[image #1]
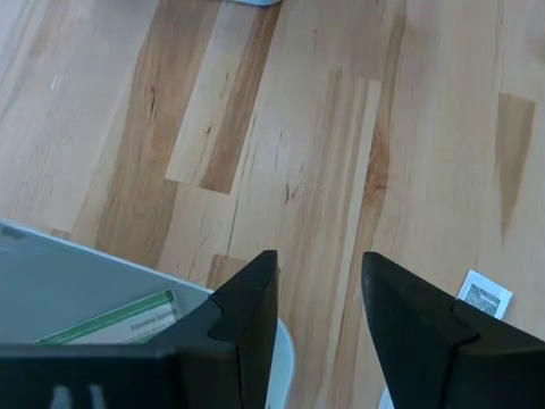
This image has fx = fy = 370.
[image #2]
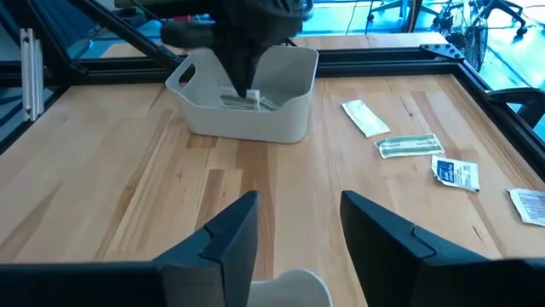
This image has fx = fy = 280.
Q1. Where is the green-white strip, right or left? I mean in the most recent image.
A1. right

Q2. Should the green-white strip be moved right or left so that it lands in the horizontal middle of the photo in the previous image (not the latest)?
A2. right

